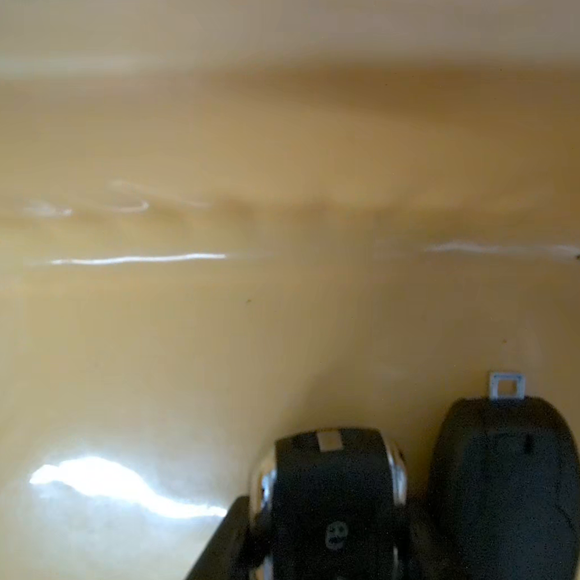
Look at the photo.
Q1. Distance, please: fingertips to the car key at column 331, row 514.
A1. 0.022 m

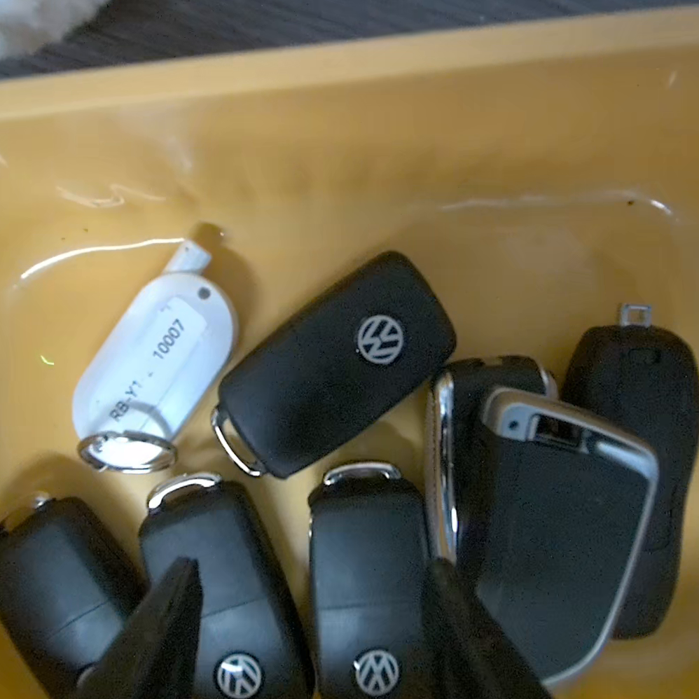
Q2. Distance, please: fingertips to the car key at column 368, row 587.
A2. 0.030 m

